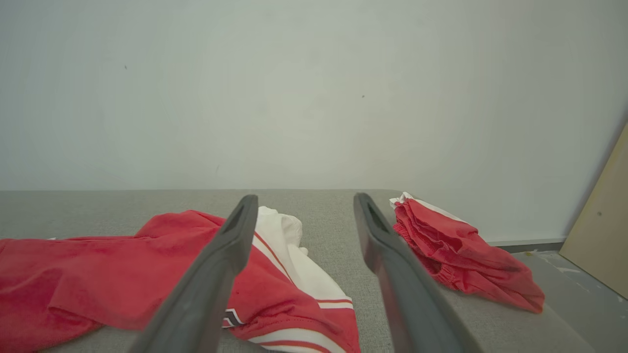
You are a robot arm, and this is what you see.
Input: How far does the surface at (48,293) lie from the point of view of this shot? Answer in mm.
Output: 193 mm.
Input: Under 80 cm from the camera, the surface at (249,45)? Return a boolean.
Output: true
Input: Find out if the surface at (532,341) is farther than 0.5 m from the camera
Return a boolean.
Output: false
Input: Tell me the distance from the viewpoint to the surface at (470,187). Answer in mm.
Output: About 747 mm.
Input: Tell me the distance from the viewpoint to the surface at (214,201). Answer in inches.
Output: It's roughly 17.2 in from the lens.
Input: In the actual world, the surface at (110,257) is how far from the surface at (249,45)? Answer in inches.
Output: About 20.5 in.
